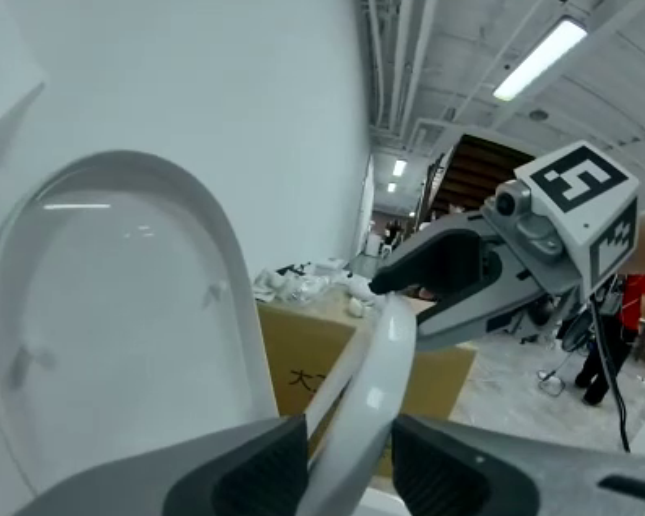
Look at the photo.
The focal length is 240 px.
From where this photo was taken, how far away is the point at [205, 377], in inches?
It's roughly 14 inches from the lens.
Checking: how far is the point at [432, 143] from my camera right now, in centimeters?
Its depth is about 367 centimeters.
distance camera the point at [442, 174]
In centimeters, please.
The point at [442, 174] sits about 391 centimeters away.
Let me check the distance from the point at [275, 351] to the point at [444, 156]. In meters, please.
Estimated: 4.37 meters.
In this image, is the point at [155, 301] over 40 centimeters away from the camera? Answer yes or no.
no
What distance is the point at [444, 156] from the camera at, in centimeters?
Roughly 389 centimeters from the viewpoint.
